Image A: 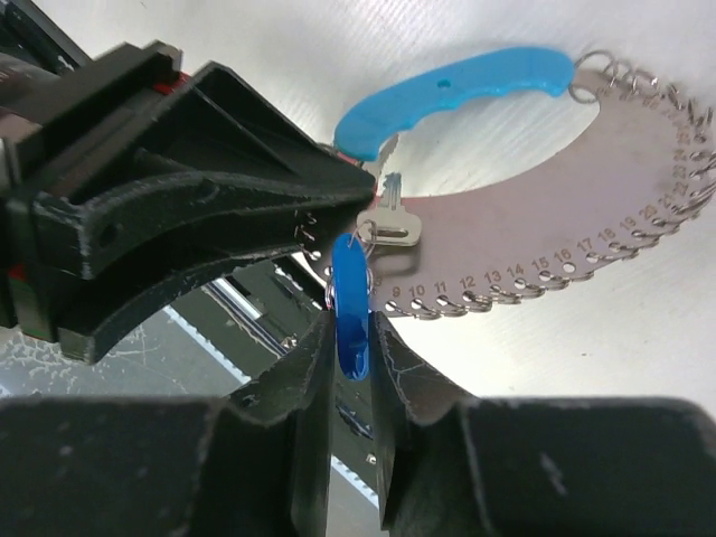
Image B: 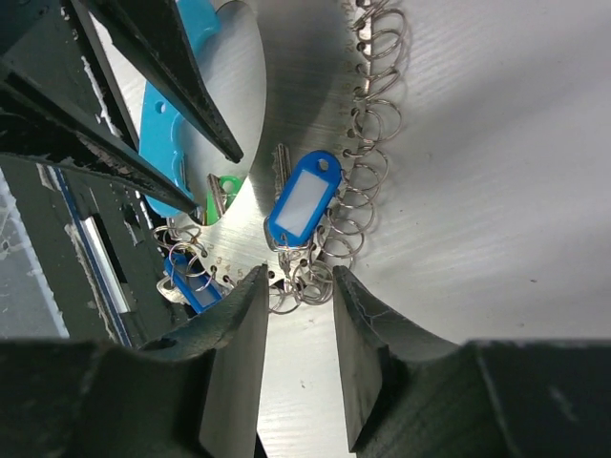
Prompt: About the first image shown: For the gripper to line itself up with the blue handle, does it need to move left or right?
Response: right

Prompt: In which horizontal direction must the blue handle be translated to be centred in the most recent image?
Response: right

